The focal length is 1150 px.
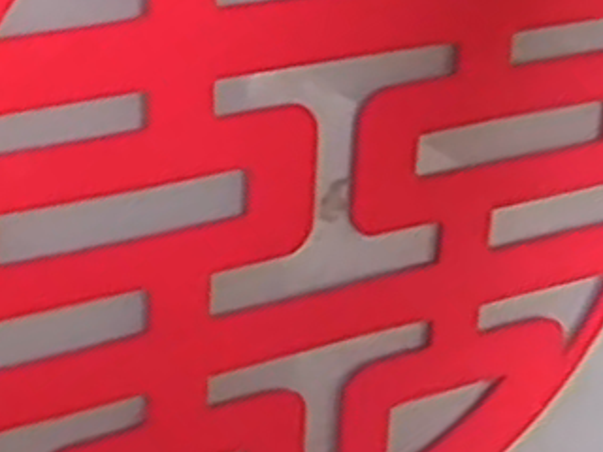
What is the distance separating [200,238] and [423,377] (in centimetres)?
11.2

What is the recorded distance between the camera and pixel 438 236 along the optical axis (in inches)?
15.18

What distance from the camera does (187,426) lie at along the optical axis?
1.180 ft

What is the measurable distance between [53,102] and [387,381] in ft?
0.54

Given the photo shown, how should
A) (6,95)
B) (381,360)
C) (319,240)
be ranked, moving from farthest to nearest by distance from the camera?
1. (381,360)
2. (319,240)
3. (6,95)

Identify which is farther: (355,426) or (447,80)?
(355,426)

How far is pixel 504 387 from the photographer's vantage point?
43.0cm

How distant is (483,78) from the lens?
0.37 metres

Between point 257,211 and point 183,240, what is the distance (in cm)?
2.4

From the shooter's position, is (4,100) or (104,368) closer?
(4,100)

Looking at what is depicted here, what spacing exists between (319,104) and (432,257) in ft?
0.24

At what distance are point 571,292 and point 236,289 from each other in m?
0.14

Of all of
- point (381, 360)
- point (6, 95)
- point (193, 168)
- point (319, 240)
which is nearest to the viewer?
point (6, 95)

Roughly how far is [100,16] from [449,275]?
0.525 feet

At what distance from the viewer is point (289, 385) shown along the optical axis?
0.38 m

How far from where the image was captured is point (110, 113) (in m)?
0.30

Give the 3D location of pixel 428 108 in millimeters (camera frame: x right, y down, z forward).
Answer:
(38, -36, 364)

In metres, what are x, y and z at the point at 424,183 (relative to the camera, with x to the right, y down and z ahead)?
(0.038, -0.014, 0.375)

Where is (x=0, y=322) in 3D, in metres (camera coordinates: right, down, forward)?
(-0.082, 0.027, 0.310)

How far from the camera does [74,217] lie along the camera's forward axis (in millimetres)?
312

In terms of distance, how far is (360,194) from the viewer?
0.36 meters

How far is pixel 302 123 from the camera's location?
1.114 ft

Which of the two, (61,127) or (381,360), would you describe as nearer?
(61,127)
